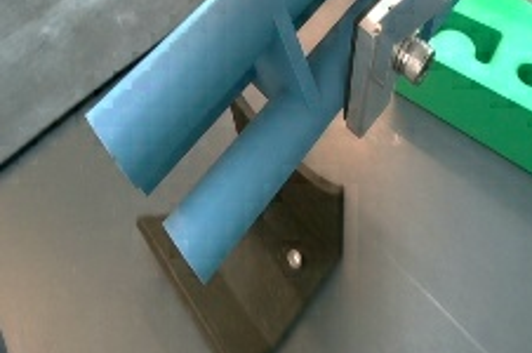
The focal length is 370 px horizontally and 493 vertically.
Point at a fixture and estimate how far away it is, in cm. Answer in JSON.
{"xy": [255, 278], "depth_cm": 28.1}
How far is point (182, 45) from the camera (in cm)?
10.4
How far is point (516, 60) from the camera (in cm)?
30.8
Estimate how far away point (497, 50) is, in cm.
31.6
